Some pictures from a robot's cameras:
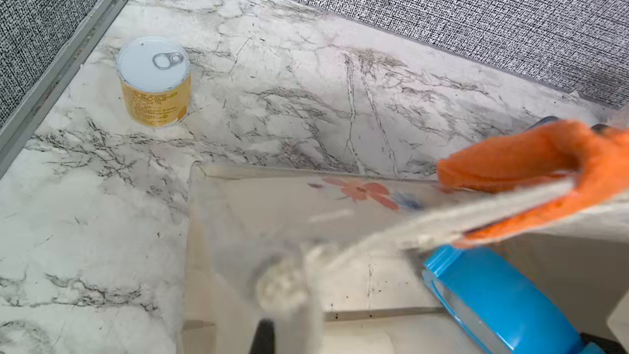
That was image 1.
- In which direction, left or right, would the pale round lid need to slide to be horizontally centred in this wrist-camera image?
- right
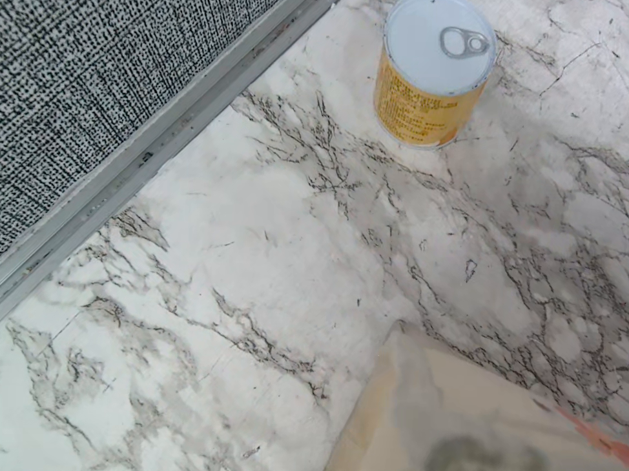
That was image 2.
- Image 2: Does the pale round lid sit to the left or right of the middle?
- right
